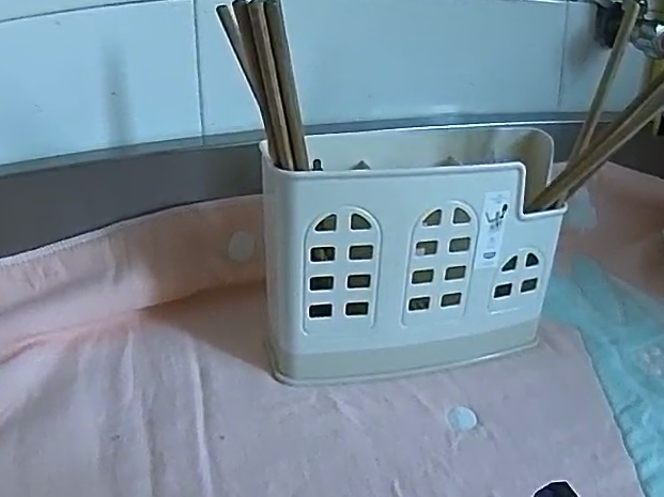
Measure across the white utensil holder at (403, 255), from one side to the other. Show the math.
Physical size: about 15.6 cm
Edge pixels: (408, 130), (422, 370)
Size in pixels = sqrt((422 - 408)^2 + (370 - 130)^2) = 240 px
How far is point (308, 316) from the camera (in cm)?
39.4
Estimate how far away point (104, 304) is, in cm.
46.2
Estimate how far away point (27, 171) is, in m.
0.448
